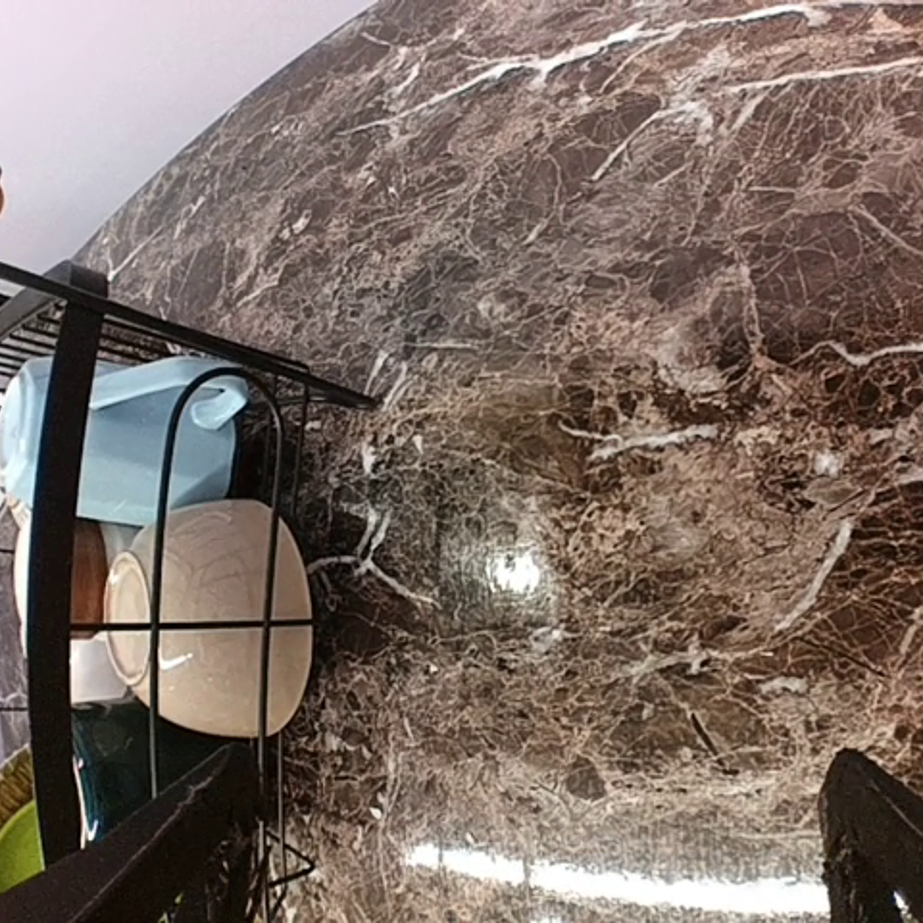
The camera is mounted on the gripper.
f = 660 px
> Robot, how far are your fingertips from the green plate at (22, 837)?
34.9 centimeters.
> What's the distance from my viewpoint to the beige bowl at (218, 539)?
24.9 centimeters.
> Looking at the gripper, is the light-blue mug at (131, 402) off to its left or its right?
Left.
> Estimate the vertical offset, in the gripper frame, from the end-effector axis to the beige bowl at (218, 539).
4.8 centimeters down.
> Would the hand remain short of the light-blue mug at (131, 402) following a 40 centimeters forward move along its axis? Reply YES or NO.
NO.
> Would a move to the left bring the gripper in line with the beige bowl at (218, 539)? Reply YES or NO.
YES.
